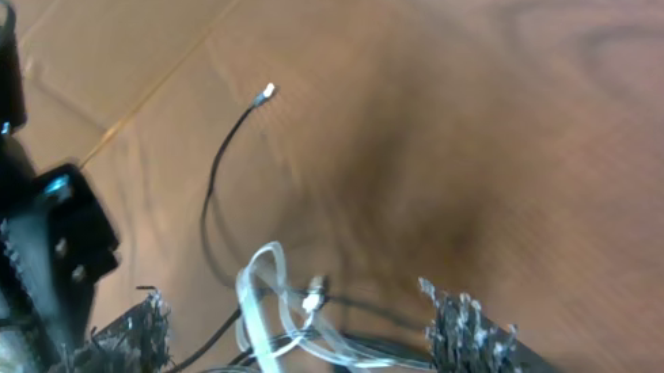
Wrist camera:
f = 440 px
**Question:** Let me know the depth of the spot at pixel (x=395, y=125).
(a) 41.3 cm
(b) 65.2 cm
**Answer:** a

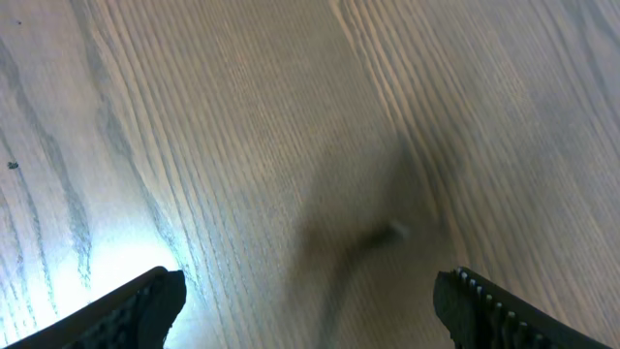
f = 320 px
**Question:** Let me know the depth of the spot at pixel (x=512, y=53).
(a) 18.0 cm
(b) 10.9 cm
(c) 29.8 cm
(d) 6.6 cm
**Answer:** c

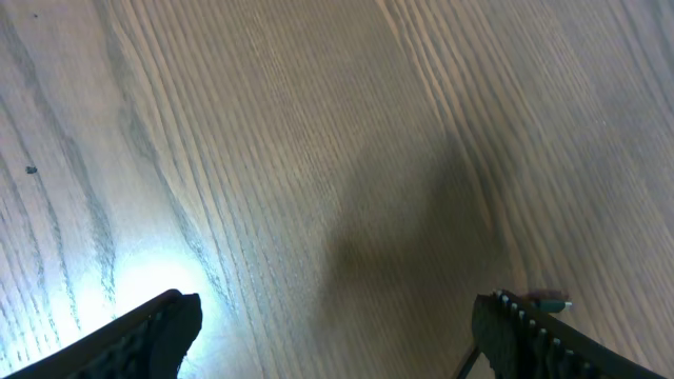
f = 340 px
**Question:** Let me know the depth of the spot at pixel (x=572, y=96).
(a) 27.9 cm
(b) 17.5 cm
**Answer:** a

